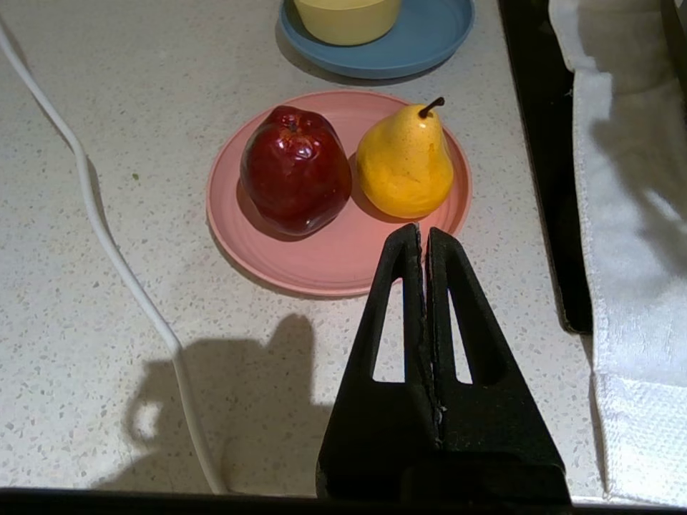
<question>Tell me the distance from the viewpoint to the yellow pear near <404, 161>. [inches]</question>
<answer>11.9 inches</answer>
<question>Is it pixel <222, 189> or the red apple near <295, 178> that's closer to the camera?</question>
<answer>the red apple near <295, 178></answer>
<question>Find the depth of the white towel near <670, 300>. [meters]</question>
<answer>0.302 meters</answer>
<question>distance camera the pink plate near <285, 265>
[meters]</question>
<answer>0.334 meters</answer>
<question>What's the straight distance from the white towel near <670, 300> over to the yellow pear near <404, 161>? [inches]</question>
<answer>8.1 inches</answer>
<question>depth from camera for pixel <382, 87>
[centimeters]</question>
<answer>44.3 centimeters</answer>
